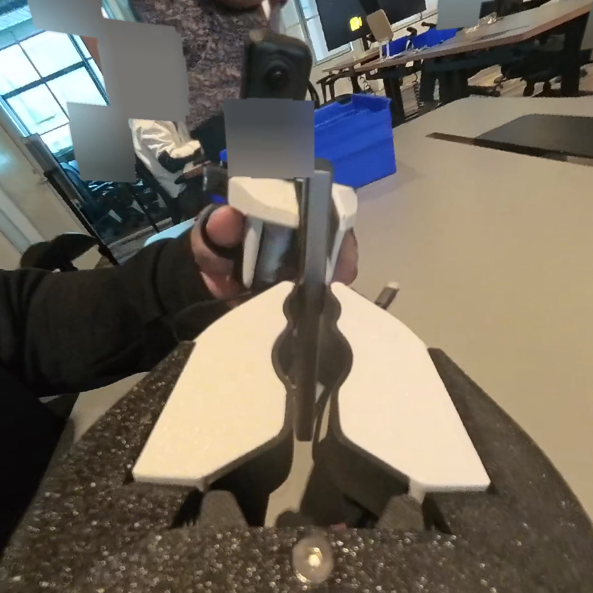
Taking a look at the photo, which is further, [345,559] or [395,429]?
[395,429]

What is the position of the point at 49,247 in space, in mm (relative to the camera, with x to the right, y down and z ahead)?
(-347, -68, 522)

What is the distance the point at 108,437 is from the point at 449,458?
0.06 meters

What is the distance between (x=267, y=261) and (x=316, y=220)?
83 millimetres

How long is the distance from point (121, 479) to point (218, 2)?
3.748 feet

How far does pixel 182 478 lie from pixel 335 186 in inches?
7.21

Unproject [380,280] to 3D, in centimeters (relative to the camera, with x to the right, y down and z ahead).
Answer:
(8.0, -1.4, 33.8)

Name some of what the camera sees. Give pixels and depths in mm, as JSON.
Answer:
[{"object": "slim grey hub", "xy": [316, 241], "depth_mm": 127}, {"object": "loose silver plug", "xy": [387, 293], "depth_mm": 309}]

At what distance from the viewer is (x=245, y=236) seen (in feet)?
0.59

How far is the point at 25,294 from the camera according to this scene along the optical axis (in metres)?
0.37

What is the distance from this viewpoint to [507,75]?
8.037 ft

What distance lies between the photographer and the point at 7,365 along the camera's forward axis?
35.3 cm

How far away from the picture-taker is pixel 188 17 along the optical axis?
3.121ft

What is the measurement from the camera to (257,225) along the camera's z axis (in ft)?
0.57

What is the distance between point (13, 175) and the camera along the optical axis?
3.29 m

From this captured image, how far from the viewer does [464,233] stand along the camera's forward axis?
1.154ft
